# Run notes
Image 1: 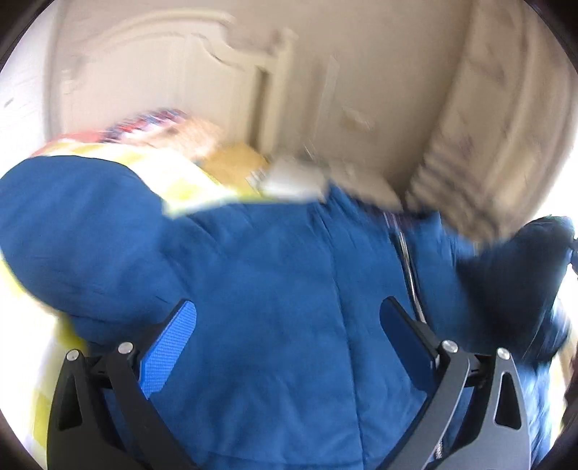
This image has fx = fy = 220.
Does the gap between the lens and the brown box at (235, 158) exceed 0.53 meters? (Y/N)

Y.

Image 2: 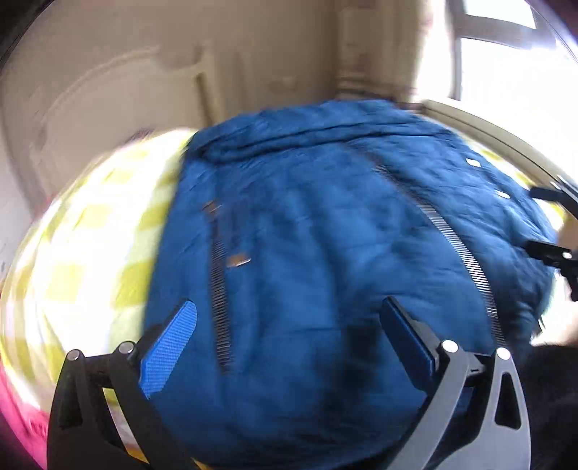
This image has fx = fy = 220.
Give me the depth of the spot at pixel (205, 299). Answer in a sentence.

The spot at pixel (205, 299) appears at a camera distance of 0.150 meters.

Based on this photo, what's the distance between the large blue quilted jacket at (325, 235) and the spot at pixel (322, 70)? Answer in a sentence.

Measured in 3D, the distance from the large blue quilted jacket at (325, 235) to the spot at pixel (322, 70) is 1.367 meters.

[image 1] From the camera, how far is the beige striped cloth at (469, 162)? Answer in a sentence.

The z-distance from the camera to the beige striped cloth at (469, 162) is 0.593 meters.

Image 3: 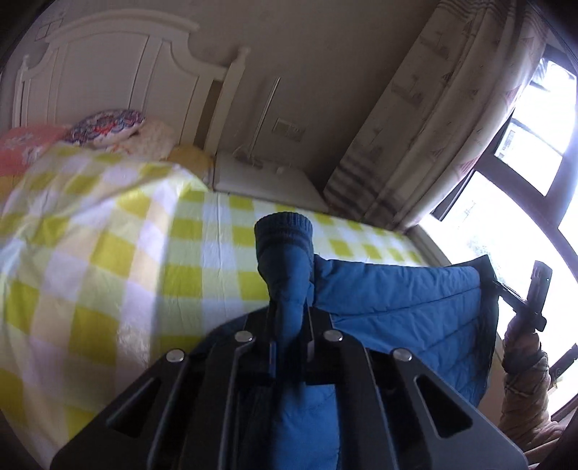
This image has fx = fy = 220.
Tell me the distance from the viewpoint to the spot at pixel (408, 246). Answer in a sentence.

Relative to the camera, the spot at pixel (408, 246) sits at a depth of 0.720 meters.

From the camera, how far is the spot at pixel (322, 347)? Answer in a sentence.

The camera sees the spot at pixel (322, 347) at a depth of 0.080 meters.

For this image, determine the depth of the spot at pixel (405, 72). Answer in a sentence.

The z-distance from the camera to the spot at pixel (405, 72) is 0.745 meters.

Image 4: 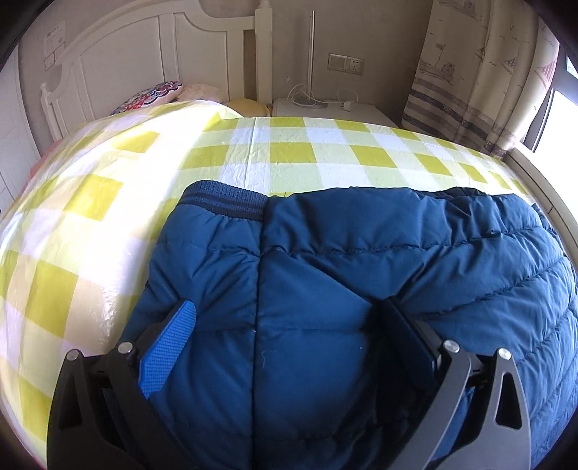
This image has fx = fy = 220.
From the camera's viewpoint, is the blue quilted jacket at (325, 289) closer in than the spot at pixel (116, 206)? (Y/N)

Y.

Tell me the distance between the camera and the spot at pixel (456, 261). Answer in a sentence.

From the lens, the spot at pixel (456, 261) is about 0.115 meters away.

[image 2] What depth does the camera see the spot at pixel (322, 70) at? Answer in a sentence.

The spot at pixel (322, 70) has a depth from the camera of 1.069 meters.

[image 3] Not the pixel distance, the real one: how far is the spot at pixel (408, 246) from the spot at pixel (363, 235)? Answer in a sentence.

As the crow flies, the spot at pixel (408, 246) to the spot at pixel (363, 235) is 0.247 meters.

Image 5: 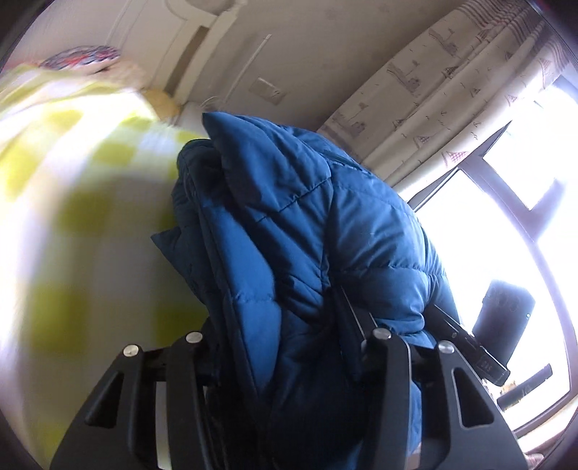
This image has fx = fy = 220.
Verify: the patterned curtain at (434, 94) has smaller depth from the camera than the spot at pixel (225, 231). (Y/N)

N.

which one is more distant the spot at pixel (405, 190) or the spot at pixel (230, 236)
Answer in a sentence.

For the spot at pixel (405, 190) versus the spot at pixel (230, 236), the deeper object is the spot at pixel (405, 190).

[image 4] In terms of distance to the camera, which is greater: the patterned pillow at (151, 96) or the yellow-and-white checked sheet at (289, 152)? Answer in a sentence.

Looking at the patterned pillow at (151, 96) and the yellow-and-white checked sheet at (289, 152), the one further back is the patterned pillow.

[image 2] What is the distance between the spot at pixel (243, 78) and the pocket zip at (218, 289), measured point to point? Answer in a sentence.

distance from the spot at pixel (243, 78) to the pocket zip at (218, 289) is roughly 1.297 meters

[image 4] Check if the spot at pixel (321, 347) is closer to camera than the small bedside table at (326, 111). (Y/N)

Y.

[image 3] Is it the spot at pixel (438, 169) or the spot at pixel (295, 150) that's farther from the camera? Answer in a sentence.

When the spot at pixel (438, 169) and the spot at pixel (295, 150) are compared by camera distance, the farther is the spot at pixel (295, 150).

